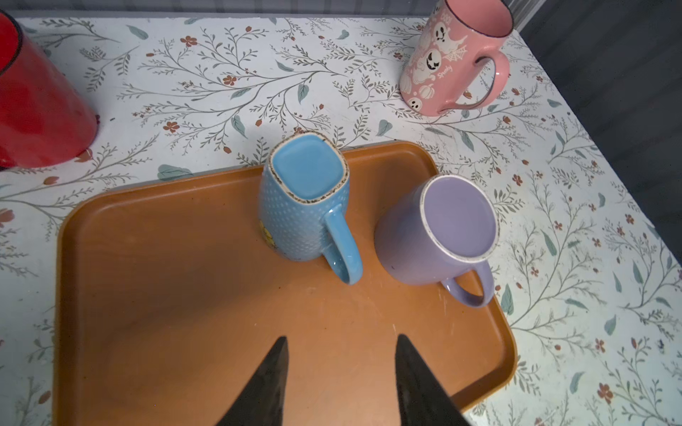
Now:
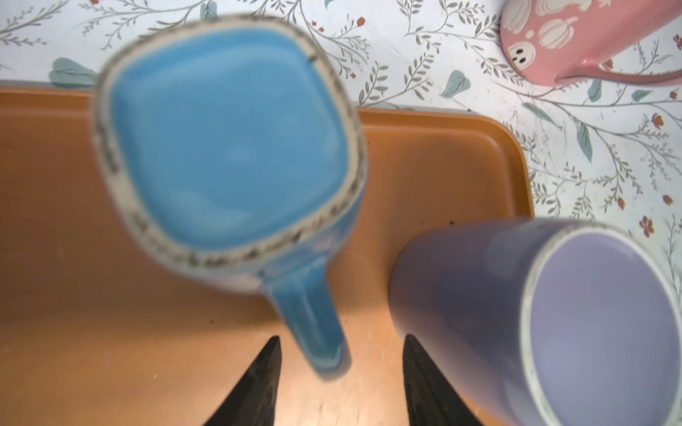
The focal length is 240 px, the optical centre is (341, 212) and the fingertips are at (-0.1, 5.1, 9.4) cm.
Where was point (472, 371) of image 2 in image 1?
[416, 256]
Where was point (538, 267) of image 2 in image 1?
[423, 194]
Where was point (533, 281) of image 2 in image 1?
[422, 198]
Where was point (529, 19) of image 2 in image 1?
[412, 86]
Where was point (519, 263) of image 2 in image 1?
[417, 195]
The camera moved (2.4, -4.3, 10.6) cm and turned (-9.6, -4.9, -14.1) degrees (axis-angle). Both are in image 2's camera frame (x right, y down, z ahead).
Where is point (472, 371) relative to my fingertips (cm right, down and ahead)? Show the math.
In image 1: (416, 256)
Lens distortion: small
Corrected for the turn = (416, 256) rotated by (9.6, 4.9, 14.1) degrees = (429, 236)
Disparity in y = 236 - 371 = -135 px
Pixels from centre = 236 - 212 = 24 px
Depth = (focal length * move down - pixels from centre * move ahead) / disparity = (240 * (-4.3) - 24 * 10.6) / (-135) = (-1032 - 254.4) / (-135) = -1286.4 / (-135) = 9.5 cm
Right of the camera ~ 5.2 cm
Down from the camera ~ 5.9 cm
From the fingertips = (right, down, depth) - fingertips = (5.2, 5.9, 9.5) - (-0.1, 5.1, 9.4) = (5.3, 0.8, 0.1) cm
Would the fingertips close on that exact spot? no
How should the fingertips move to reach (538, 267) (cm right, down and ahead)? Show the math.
In image 1: (423, 194)
Lens distortion: small, but non-square pixels can throw off triangulation
Estimated depth ~ 7.8 cm
Right of the camera = (x - centre x) * depth / focal length = (538 - 341) * 7.8 / 240 = 6.4 cm
Down from the camera = (y - centre y) * depth / focal length = (267 - 212) * 7.8 / 240 = 1.8 cm
From the fingertips = (right, down, depth) - fingertips = (6.4, 1.8, 7.8) - (-0.1, 5.1, 9.4) = (6.5, -3.3, -1.6) cm
Would the fingertips close on that exact spot? no
